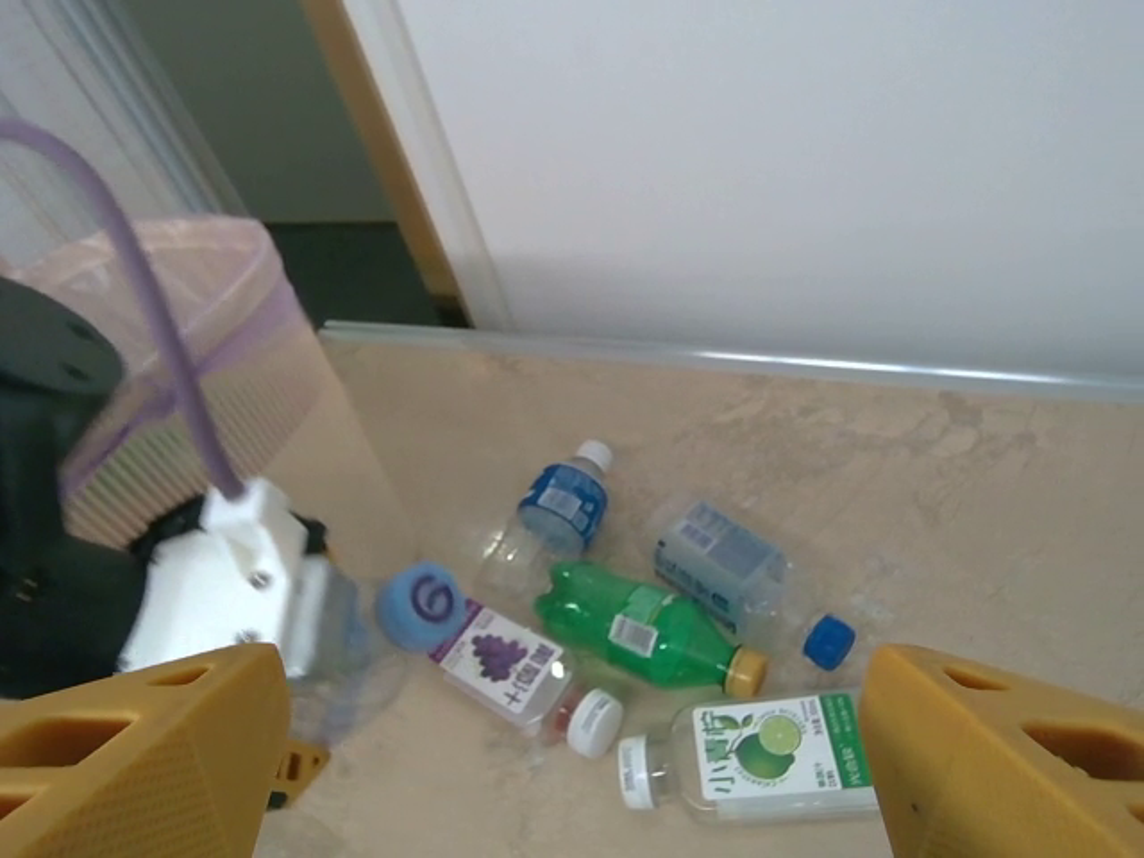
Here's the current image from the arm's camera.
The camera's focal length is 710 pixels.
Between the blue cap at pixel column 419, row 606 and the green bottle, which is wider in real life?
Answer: the green bottle
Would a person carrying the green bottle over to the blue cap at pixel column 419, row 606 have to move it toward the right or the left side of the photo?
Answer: left
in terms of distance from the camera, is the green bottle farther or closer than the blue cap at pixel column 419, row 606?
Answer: farther
